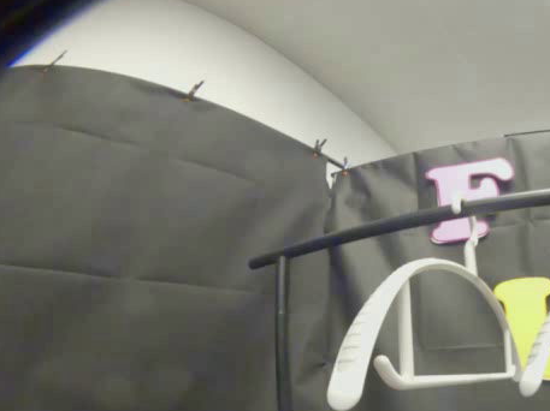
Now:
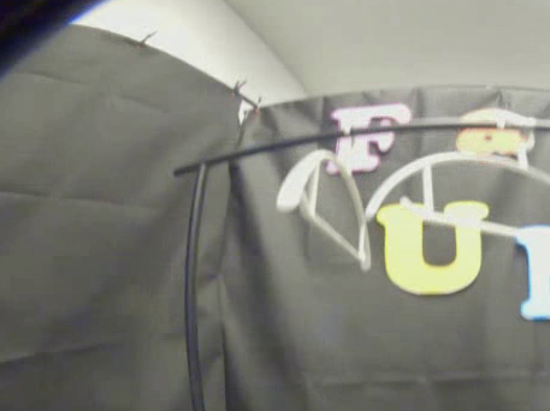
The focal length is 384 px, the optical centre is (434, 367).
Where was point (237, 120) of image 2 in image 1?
[326, 185]
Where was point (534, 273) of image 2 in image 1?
out of view
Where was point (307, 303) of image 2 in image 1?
[426, 393]
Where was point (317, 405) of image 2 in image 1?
out of view
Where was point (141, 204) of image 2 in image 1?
[231, 284]
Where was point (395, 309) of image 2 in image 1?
[525, 399]
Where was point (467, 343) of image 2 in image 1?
out of view
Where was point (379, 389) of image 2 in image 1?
out of view
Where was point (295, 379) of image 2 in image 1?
out of view
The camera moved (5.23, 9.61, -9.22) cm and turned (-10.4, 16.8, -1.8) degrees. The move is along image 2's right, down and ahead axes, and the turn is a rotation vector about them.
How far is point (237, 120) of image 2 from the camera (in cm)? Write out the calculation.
In image 1: (326, 185)
Lens distortion: too large to triangulate
Depth ≈ 101.6 cm
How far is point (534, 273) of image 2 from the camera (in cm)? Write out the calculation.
In image 1: out of view, so can't triangulate
Depth ≈ 99.4 cm
